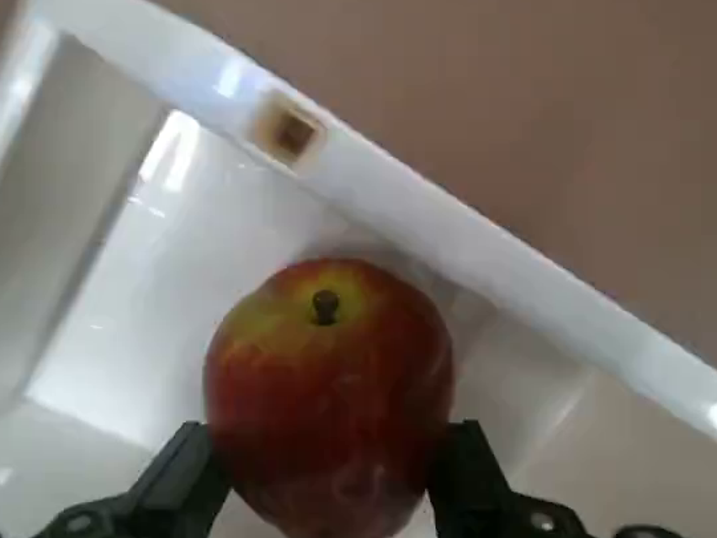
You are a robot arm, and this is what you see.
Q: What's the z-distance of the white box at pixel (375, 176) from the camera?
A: The camera is separated from the white box at pixel (375, 176) by 7.7 centimeters.
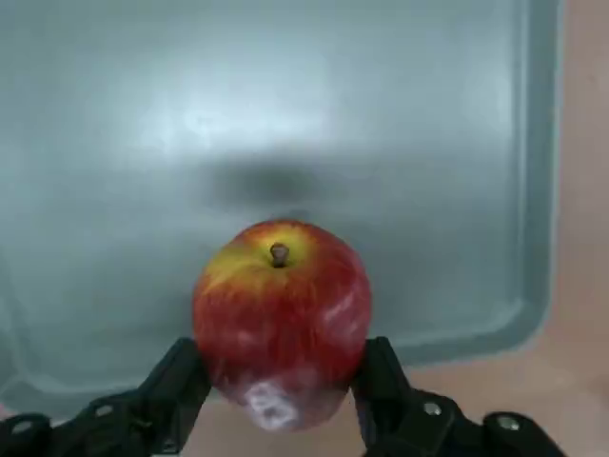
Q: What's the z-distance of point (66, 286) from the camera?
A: The camera is separated from point (66, 286) by 21.8 centimeters.
